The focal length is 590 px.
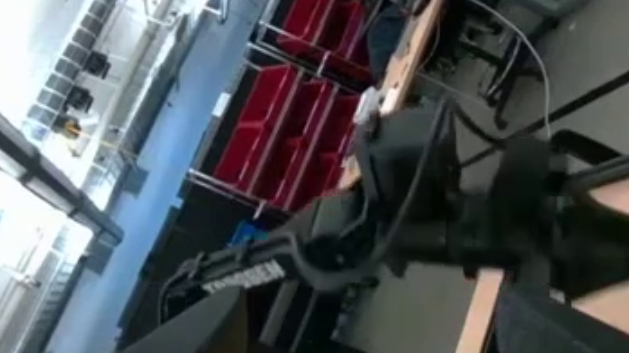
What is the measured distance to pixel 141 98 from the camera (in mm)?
4860

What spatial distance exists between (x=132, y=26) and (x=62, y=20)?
75.0 cm

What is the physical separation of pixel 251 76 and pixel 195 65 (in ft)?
1.944

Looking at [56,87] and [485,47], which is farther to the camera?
[56,87]

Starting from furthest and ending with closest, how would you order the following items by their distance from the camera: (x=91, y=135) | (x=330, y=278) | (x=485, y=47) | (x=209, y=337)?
1. (x=91, y=135)
2. (x=485, y=47)
3. (x=330, y=278)
4. (x=209, y=337)

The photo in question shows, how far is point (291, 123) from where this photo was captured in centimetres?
471.3

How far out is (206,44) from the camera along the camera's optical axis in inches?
205.39

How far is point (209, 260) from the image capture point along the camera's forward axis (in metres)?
0.583

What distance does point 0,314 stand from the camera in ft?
13.786

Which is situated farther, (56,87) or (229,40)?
(229,40)

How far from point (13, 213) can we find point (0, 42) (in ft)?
3.836

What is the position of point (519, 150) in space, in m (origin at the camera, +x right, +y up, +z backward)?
(0.147, 0.018, -0.418)

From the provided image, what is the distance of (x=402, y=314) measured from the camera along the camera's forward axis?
3708 mm

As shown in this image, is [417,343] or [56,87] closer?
[417,343]

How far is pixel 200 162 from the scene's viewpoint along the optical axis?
476.8cm

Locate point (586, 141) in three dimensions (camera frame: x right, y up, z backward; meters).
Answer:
(0.370, 0.047, -0.792)

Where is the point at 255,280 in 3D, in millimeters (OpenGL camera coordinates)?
(-55, -96, -532)

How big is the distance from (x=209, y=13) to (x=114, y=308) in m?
2.682

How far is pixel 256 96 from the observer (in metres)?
4.842

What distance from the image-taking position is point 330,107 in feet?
15.348

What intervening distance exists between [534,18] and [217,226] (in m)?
2.736

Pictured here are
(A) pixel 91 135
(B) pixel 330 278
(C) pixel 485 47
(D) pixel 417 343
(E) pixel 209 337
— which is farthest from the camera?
(A) pixel 91 135

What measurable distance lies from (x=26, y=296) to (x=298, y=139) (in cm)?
241.0
